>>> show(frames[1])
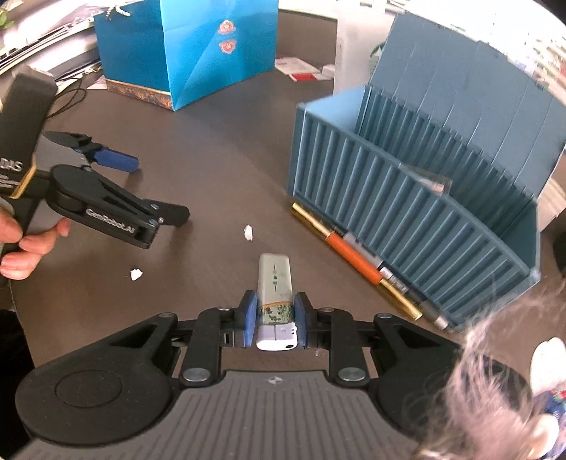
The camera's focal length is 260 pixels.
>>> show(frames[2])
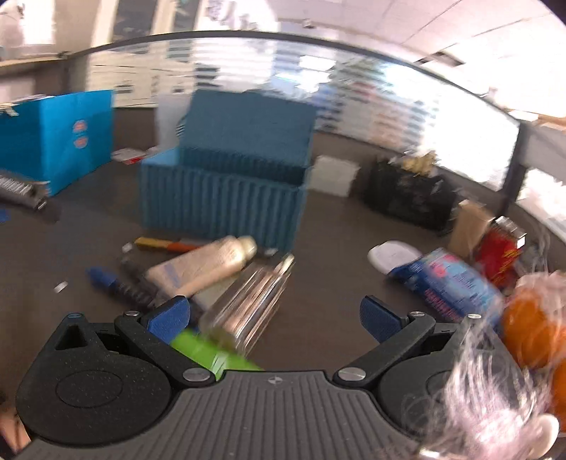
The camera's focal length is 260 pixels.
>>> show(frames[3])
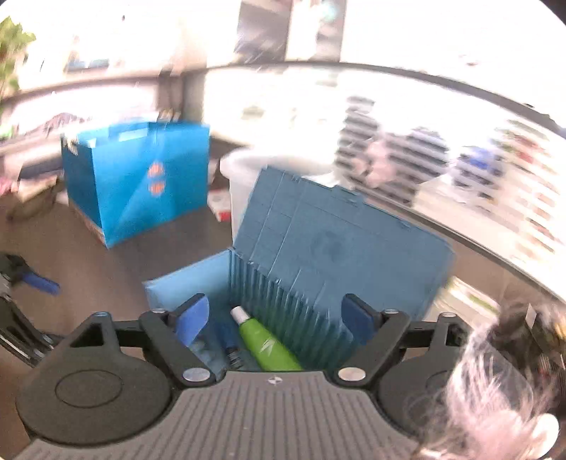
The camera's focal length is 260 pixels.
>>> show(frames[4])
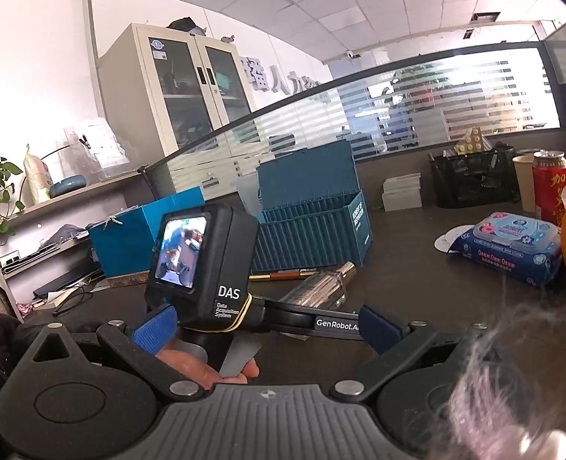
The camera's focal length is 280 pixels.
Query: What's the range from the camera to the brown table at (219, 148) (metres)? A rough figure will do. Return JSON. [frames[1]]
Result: {"result_m": 0.30}
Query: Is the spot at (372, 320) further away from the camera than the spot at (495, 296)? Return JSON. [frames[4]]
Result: {"result": false}
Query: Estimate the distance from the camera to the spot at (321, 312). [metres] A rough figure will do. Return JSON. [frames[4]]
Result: {"result_m": 0.19}
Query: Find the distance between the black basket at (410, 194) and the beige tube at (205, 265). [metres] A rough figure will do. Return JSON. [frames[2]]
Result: {"result_m": 0.44}
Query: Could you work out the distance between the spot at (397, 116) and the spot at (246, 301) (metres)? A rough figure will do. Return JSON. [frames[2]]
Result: {"result_m": 0.55}
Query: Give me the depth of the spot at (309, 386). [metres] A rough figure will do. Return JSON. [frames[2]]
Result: {"result_m": 0.05}
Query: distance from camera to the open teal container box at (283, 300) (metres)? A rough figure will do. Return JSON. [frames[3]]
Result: {"result_m": 0.27}
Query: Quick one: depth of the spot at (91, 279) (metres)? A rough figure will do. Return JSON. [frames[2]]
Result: {"result_m": 0.24}
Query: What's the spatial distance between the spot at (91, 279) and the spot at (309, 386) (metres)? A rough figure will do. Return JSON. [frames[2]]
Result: {"result_m": 0.28}
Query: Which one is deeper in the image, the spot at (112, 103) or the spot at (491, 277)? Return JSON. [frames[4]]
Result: {"result": "spot at (112, 103)"}
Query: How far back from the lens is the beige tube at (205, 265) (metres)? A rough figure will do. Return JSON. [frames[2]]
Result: {"result_m": 0.26}
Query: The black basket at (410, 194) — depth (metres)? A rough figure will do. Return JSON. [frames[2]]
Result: {"result_m": 0.50}
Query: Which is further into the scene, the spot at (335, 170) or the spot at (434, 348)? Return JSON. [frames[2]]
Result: {"result": "spot at (335, 170)"}
